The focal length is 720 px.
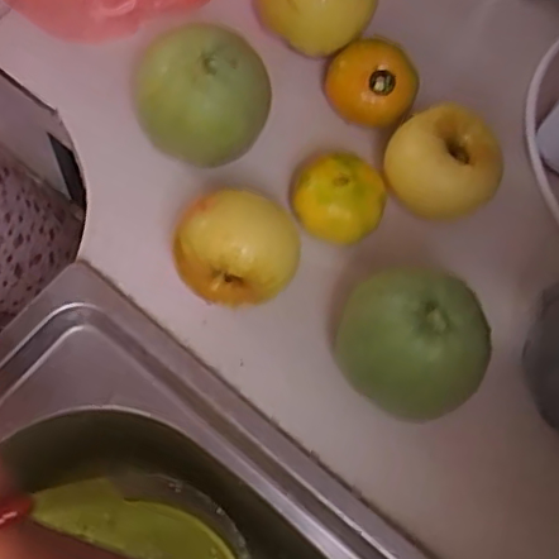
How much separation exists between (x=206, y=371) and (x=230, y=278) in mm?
63

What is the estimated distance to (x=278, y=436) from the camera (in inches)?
17.24

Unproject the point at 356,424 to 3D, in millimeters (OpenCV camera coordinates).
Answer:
(47, 89, 455)

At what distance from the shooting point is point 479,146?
455 millimetres

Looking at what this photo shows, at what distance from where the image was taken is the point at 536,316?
1.537ft

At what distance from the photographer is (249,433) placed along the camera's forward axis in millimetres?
439

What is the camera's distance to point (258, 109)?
44.6cm

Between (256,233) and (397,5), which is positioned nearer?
(256,233)

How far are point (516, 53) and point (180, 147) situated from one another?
28.3 centimetres

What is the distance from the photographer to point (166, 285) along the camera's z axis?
462 mm

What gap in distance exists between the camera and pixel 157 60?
43.9cm

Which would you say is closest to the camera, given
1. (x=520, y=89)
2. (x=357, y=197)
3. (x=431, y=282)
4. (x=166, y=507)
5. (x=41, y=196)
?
(x=431, y=282)

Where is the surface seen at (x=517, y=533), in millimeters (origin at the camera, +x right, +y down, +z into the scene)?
(141, 151, 445)

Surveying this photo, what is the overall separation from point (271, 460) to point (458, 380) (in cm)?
12.2

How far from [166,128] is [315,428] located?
213 mm

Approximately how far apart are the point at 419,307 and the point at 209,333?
5.63 inches

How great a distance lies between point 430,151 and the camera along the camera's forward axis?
452mm

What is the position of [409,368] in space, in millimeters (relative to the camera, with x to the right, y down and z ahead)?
(67, 46, 385)

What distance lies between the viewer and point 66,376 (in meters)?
0.47

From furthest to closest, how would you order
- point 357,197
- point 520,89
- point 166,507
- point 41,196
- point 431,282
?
point 41,196 → point 520,89 → point 166,507 → point 357,197 → point 431,282

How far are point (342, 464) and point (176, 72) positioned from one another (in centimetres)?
25.8

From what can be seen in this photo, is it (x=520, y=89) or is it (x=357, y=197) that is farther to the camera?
(x=520, y=89)

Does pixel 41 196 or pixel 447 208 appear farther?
pixel 41 196
